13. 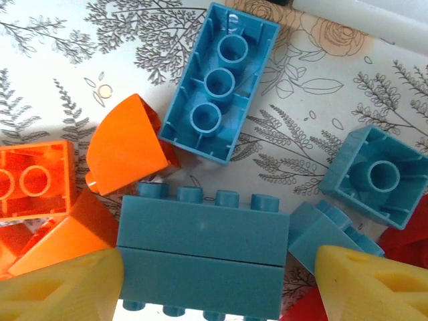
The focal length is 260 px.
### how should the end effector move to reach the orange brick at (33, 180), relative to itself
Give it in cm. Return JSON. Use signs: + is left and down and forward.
{"left_cm": 7.8, "down_cm": -1.8, "forward_cm": 2.6}

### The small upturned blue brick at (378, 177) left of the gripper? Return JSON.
{"value": false}

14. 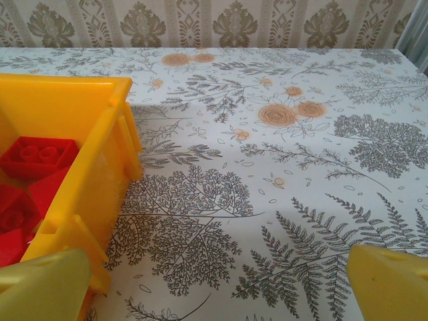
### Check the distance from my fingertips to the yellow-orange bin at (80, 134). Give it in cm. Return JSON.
{"value_cm": 18.4}

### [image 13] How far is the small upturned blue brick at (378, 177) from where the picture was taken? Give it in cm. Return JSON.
{"value_cm": 11.2}

